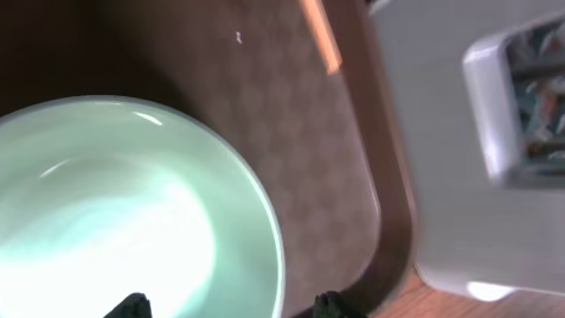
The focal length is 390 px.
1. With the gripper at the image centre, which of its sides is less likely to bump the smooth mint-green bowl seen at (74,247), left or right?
Right
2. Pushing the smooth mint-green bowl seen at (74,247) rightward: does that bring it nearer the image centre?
Yes
